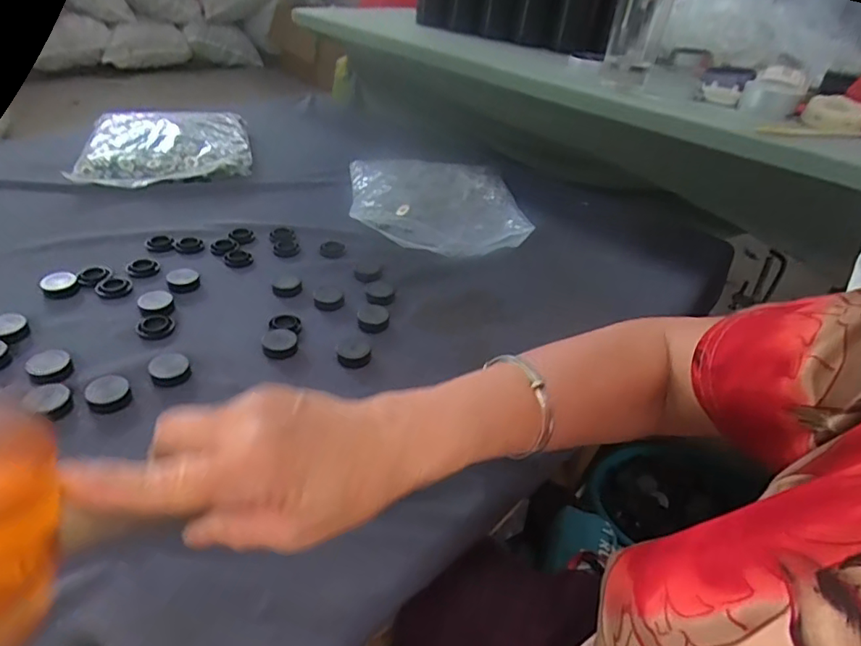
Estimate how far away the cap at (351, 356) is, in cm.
53.8
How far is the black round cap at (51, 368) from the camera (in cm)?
48.0
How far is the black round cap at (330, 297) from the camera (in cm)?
60.8
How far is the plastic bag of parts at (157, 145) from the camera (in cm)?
87.1
